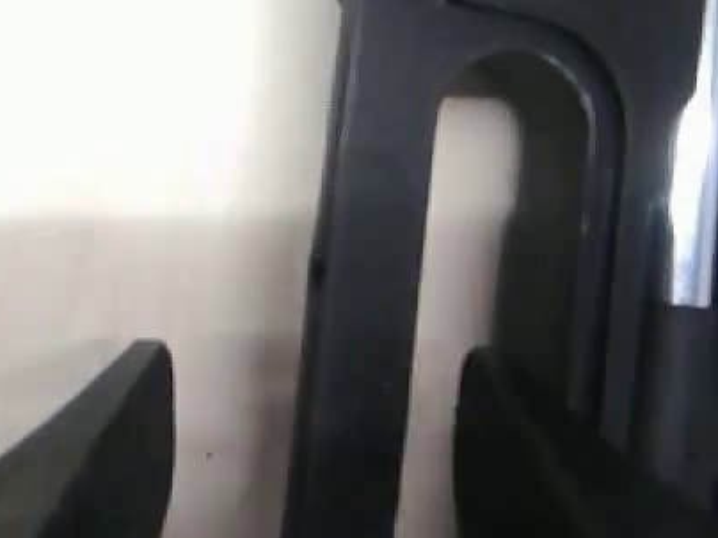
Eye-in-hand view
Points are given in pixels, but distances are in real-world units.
The spot at pixel (454,530) and the spot at pixel (473,430) sit about forty-seven millimetres from each other.
Looking through the camera, the spot at pixel (86,309) is about one hundred thirty-three millimetres away.
The depth of the spot at pixel (605,476) is eighty-six millimetres.
In this image, the depth of the spot at pixel (160,476) is roughly one hundred ten millimetres.
The image puts the spot at pixel (265,276) at a depth of one hundred forty-one millimetres.
From the lens, the spot at pixel (422,9) is about one hundred eleven millimetres away.
Of the spot at pixel (454,530) and the spot at pixel (473,430), the one nearer the lens is the spot at pixel (473,430).
The spot at pixel (605,476) lies at a distance from the spot at pixel (160,476) of about fifty-four millimetres.
